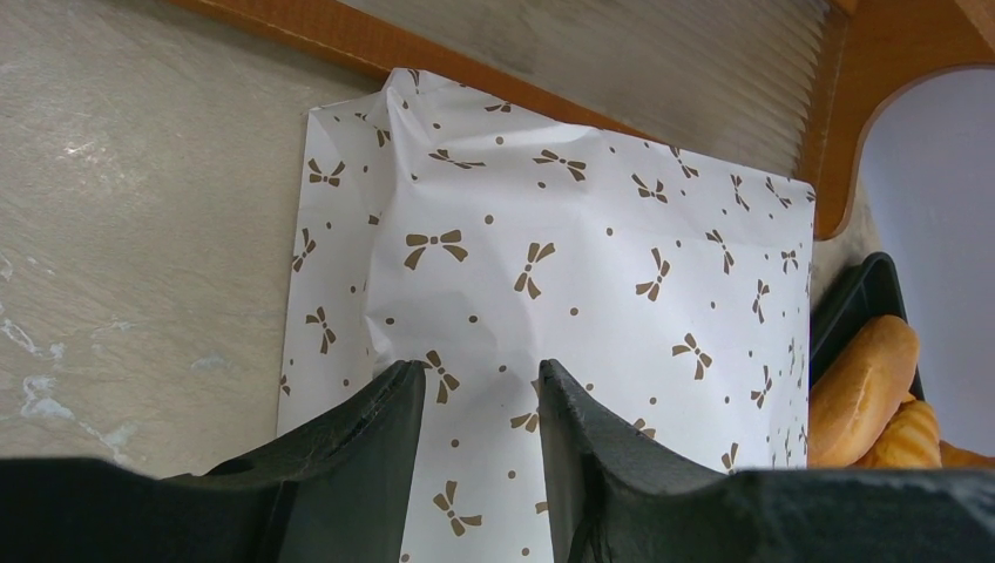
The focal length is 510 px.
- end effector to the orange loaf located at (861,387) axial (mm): 131
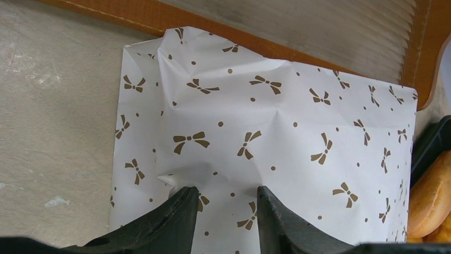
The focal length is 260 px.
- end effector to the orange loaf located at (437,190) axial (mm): 127
